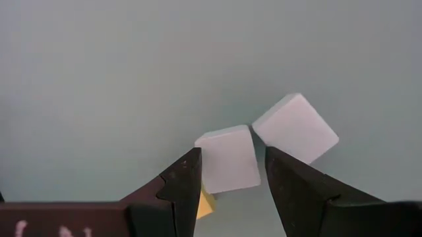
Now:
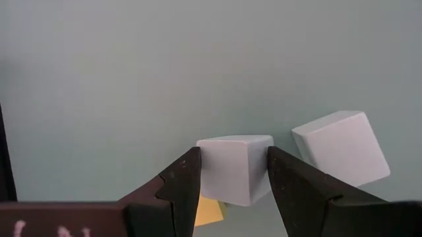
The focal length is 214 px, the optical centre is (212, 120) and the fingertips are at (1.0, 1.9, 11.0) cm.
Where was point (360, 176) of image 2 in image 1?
[313, 149]
